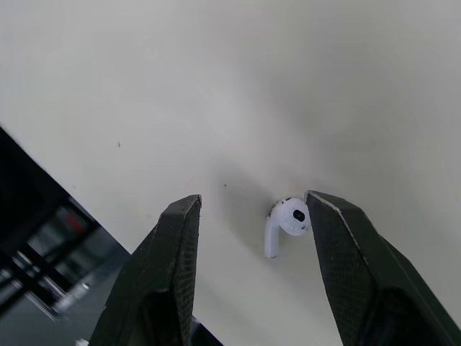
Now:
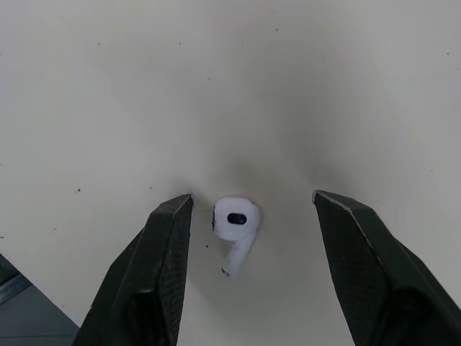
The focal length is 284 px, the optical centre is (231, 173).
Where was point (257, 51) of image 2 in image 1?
[238, 17]
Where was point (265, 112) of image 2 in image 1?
[252, 71]
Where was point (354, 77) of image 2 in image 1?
[331, 26]
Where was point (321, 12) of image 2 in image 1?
out of view
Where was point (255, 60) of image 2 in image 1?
[238, 25]
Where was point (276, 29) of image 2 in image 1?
out of view
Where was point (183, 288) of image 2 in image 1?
on the gripper
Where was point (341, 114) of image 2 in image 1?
[324, 63]
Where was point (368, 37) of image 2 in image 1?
out of view
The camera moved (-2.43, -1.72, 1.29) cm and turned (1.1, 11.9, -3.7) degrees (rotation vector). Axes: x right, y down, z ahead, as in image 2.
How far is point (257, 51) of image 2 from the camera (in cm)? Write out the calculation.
In image 1: (238, 17)
Lens distortion: small
Corrected for the turn = (238, 17) rotated by (-1.1, -11.9, 3.7) degrees = (189, 21)
Disparity in x = 189 − 257 = -68 px
Pixels from centre = 189 − 231 = -42 px
Depth = (focal length × move right − pixels from centre × move ahead) ÷ disparity = (284 × (-2.43) − (-42) × 1.29) ÷ (-68) = (-690.12 − (-54.18)) ÷ (-68) = -635.94 ÷ (-68) = 9.4 cm
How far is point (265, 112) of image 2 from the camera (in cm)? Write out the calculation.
In image 1: (252, 71)
Lens distortion: small
Corrected for the turn = (252, 71) rotated by (-1.1, -11.9, 3.7) degrees = (199, 76)
Disparity in x = 199 − 265 = -66 px
Pixels from centre = 199 − 231 = -32 px
Depth = (focal length × move right − pixels from centre × move ahead) ÷ disparity = (284 × (-2.43) − (-32) × 1.29) ÷ (-66) = (-690.12 − (-41.28)) ÷ (-66) = -648.84 ÷ (-66) = 9.8 cm
